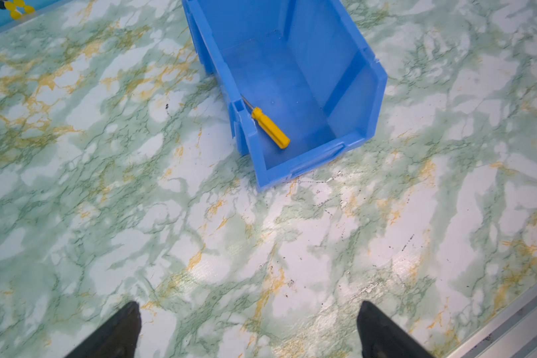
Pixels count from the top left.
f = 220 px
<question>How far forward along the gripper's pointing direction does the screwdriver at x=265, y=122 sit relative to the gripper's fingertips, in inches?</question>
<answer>10 in forward.</answer>
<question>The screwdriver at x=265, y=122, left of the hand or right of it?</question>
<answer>Right, I think.</answer>
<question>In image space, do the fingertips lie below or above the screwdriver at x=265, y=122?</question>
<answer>In the picture, the fingertips are below the screwdriver at x=265, y=122.</answer>
